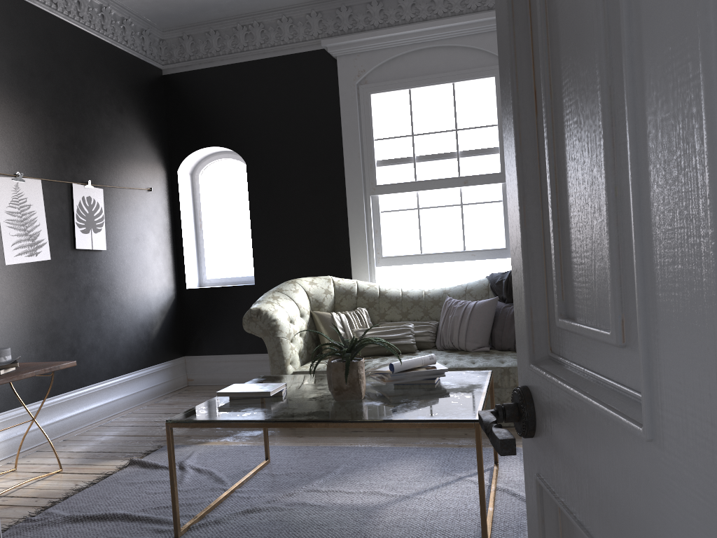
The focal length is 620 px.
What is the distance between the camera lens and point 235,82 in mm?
6667

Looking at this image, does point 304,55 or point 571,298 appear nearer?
point 571,298

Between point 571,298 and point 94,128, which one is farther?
point 94,128

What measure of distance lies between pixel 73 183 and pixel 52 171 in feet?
0.74

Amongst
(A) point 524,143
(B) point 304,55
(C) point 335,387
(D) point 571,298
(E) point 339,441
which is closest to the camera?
(D) point 571,298

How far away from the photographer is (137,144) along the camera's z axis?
250 inches

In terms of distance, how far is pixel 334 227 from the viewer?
6459 mm

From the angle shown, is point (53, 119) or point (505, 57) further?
point (53, 119)

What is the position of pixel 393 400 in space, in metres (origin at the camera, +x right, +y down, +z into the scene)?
(0.17, 0.57, 2.98)

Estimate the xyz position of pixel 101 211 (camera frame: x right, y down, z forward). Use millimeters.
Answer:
(-2368, -646, 5714)

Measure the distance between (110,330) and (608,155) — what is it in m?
5.78

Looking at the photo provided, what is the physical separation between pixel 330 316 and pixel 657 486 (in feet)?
16.1

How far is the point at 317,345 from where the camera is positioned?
218 inches

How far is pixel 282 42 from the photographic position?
21.2 feet

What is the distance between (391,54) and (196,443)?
4.03 m

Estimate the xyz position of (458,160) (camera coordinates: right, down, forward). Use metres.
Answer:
(0.97, -1.17, 6.01)

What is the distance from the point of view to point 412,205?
621cm

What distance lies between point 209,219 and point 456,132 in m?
3.01

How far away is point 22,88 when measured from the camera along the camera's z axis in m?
4.90

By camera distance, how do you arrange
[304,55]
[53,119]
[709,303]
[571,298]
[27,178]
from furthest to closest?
[304,55] > [53,119] > [27,178] > [571,298] > [709,303]

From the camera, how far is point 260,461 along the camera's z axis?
398 centimetres

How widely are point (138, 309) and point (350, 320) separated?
2266 millimetres

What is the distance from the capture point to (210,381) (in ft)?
22.5
